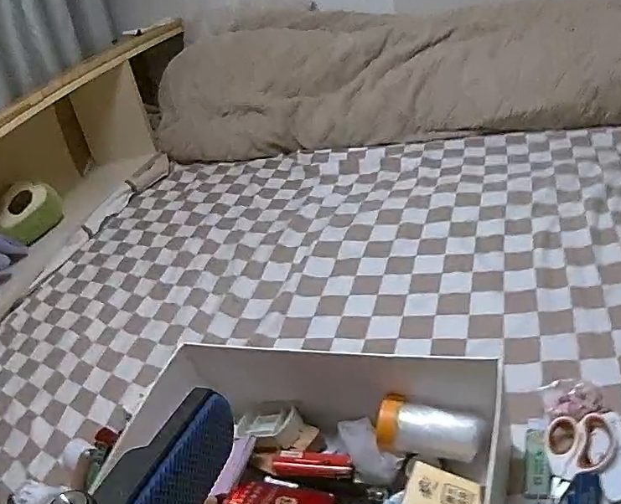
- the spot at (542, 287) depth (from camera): 56 centimetres.
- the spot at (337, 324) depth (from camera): 63 centimetres.
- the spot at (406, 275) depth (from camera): 66 centimetres.
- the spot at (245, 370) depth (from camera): 48 centimetres.
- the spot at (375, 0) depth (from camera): 117 centimetres.
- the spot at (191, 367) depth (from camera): 50 centimetres.
